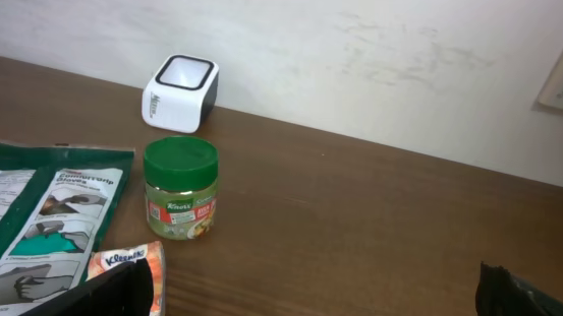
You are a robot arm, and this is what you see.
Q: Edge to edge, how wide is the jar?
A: 0.062 m
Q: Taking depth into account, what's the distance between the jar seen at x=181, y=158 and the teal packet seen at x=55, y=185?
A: 0.149 m
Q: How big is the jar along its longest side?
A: 0.100 m
